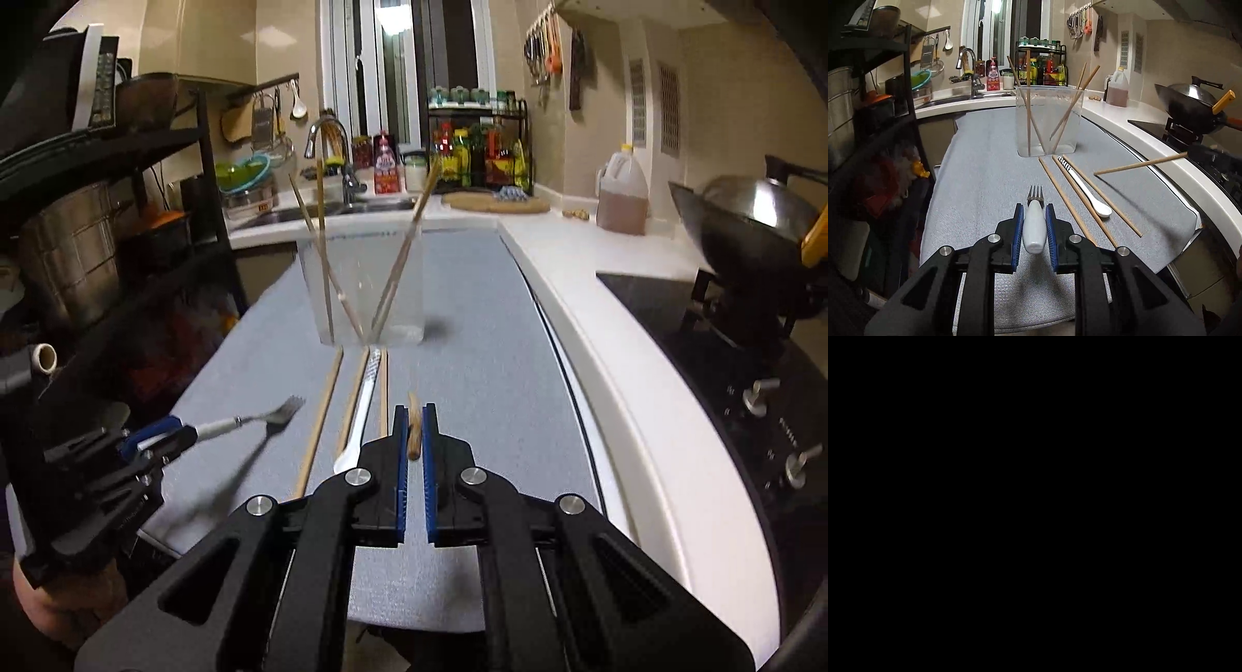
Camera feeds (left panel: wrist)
Operator: depth of the surface at column 476, row 258
Tell me briefly.
Robot: Approximately 63.9 centimeters.
Operator: The surface at column 610, row 111 and the surface at column 215, row 401: distance? Answer in a sentence.
Robot: I'd say 116.0 centimeters.
Operator: Estimate how far from the lens the surface at column 610, row 111 is. Answer in a sentence.
Robot: Its depth is about 63.0 centimeters.
Operator: depth of the surface at column 467, row 385
Answer in a sentence.
Robot: It's about 33.5 centimeters away.
Operator: what's the real distance the surface at column 550, row 124 to the surface at column 410, row 101
Tell me briefly.
Robot: Close to 67.4 centimeters.
Operator: Depth to the surface at column 410, row 101, please. Tell me briefly.
Robot: Estimated at 113.3 centimeters.
